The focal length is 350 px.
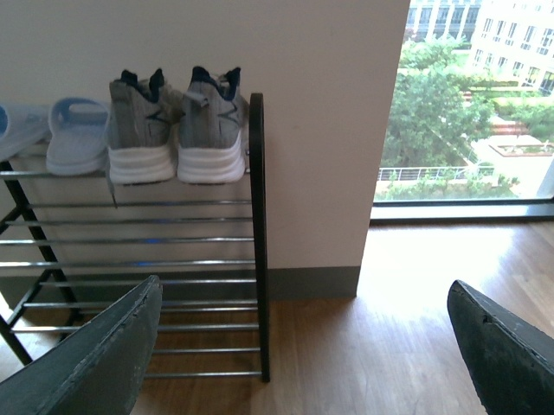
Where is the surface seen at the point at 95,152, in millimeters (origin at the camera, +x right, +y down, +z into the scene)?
(-242, -79, 457)

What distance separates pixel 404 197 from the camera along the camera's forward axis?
4.077ft

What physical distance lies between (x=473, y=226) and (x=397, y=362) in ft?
2.217

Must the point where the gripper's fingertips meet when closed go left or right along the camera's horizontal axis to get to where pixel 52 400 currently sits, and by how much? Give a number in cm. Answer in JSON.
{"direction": "left", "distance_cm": 4.6}

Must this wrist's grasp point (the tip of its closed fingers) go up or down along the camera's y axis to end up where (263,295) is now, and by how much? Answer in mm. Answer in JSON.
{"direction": "down", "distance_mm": 116}

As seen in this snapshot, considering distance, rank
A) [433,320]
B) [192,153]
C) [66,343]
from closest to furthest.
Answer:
[66,343] → [192,153] → [433,320]

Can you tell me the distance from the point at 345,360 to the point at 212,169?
570 millimetres

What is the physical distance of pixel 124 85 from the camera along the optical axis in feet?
1.361

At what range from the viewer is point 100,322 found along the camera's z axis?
0.250ft

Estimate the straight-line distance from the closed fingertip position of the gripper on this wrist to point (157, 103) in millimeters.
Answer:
397

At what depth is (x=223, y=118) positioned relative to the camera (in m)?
0.423

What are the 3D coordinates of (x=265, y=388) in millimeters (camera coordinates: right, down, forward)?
(-24, 375, 726)

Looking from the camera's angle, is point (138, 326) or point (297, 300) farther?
point (297, 300)

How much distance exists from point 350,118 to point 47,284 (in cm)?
72.8

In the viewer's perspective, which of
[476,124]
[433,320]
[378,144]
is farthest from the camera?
[476,124]

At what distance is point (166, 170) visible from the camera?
45.9 centimetres

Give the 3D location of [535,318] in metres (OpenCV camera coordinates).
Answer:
(0.668, 0.277, 0.882)

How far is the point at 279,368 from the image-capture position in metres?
0.761

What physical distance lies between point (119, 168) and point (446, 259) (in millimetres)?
989

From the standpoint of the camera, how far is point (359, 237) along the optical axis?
76.1cm

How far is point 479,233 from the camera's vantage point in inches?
46.74

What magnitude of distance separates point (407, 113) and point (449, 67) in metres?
0.165

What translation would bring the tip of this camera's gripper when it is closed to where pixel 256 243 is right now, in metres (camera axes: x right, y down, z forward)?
(-0.035, 0.020, 0.363)

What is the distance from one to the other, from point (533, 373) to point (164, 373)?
2.668ft

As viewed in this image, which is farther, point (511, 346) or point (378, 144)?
point (378, 144)

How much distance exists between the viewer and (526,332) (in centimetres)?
7.5

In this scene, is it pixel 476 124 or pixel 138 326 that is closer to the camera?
pixel 138 326
